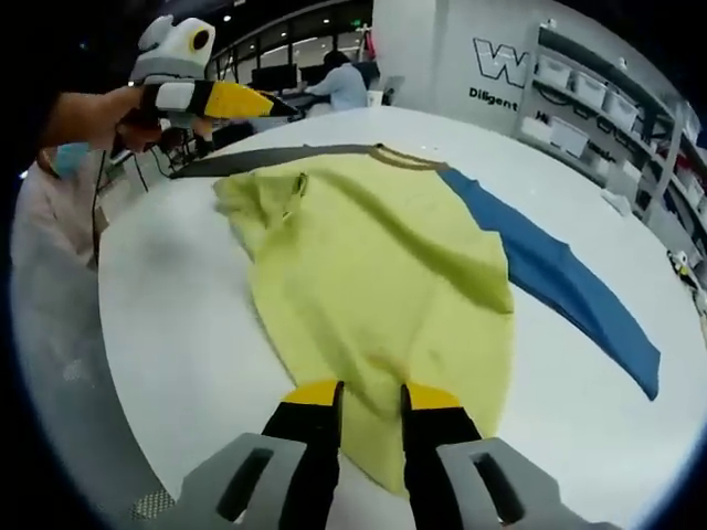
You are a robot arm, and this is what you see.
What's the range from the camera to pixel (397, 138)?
442 mm.
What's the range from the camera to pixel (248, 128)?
1861 mm.
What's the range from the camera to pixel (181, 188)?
306 mm.
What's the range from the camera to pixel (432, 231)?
203 mm.
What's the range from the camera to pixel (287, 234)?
199 mm.
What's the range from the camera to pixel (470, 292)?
160 mm.
